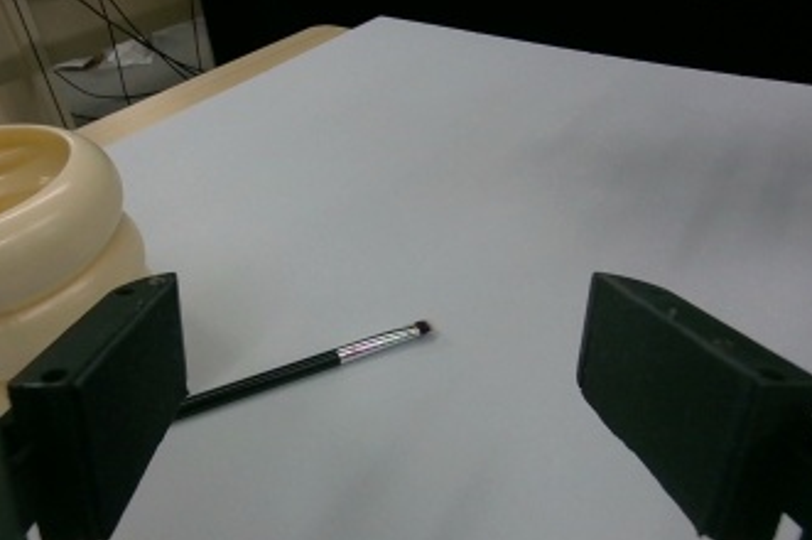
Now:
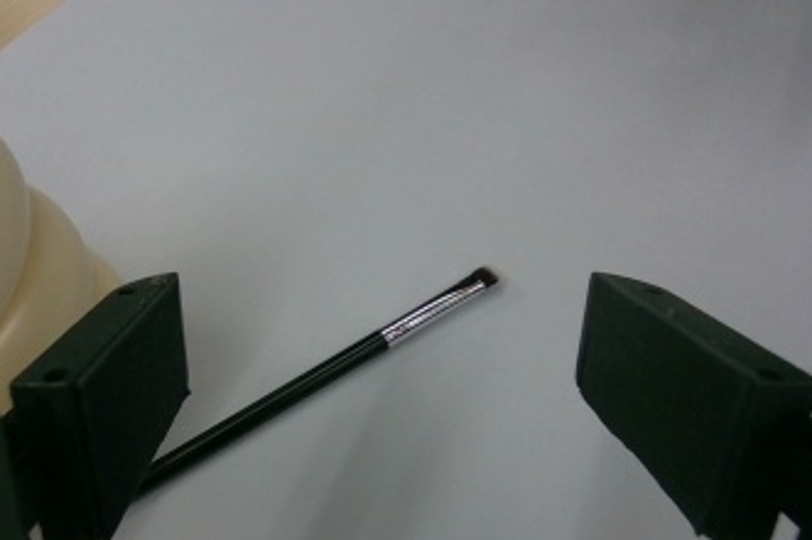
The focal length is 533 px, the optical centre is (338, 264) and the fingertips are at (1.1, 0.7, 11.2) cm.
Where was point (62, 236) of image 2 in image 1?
[132, 247]
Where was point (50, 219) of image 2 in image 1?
[128, 233]
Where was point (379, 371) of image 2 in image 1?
[333, 378]
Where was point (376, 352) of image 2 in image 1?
[331, 364]
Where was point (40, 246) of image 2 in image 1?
[119, 241]
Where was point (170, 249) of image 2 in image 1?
[199, 282]
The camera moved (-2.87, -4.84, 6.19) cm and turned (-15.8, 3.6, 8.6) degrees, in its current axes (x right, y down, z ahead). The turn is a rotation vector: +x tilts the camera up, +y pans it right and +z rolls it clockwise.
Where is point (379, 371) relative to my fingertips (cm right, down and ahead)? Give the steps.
Same point in image 1: (333, 378)
Lens distortion: small
Corrected for the turn = (333, 378) rotated by (15.8, -3.6, -8.6) degrees = (306, 232)
Shift in y = 232 - 371 = -139 px
Pixels from centre = 232 - 264 = -32 px
Depth = (focal length × move down - pixels from centre × move ahead) / shift = (533 × (-4.84) - (-32) × 6.19) / (-139) = (-2579.72 - (-198.08)) / (-139) = -2381.64 / (-139) = 17.1 cm
Right of the camera = (x - centre x) × depth / focal length = (379 - 338) × 17.1 / 533 = 1.3 cm
Down from the camera = (y - centre y) × depth / focal length = (371 - 264) × 17.1 / 533 = 3.4 cm
Offset = (right, down, depth) - fingertips = (1.3, 3.4, 17.1) - (1.1, 0.7, 11.2) = (0.2, 2.7, 5.9) cm
If I closed now, would that point be between the fingertips? no
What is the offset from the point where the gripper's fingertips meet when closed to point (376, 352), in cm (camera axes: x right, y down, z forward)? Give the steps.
Same point in image 1: (331, 364)
Lens distortion: small
Corrected for the turn = (331, 364) rotated by (15.8, -3.6, -8.6) degrees = (302, 219)
Shift in y = 219 - 352 = -133 px
Pixels from centre = 219 - 264 = -45 px
Depth = (focal length × move down - pixels from centre × move ahead) / shift = (533 × (-4.84) - (-45) × 6.19) / (-133) = (-2579.72 - (-278.55)) / (-133) = -2301.17 / (-133) = 17.3 cm
Right of the camera = (x - centre x) × depth / focal length = (376 - 338) × 17.3 / 533 = 1.2 cm
Down from the camera = (y - centre y) × depth / focal length = (352 - 264) × 17.3 / 533 = 2.9 cm
Offset = (right, down, depth) - fingertips = (1.2, 2.9, 17.3) - (1.1, 0.7, 11.2) = (0.1, 2.2, 6.1) cm
If I closed now, would that point be between the fingertips? no
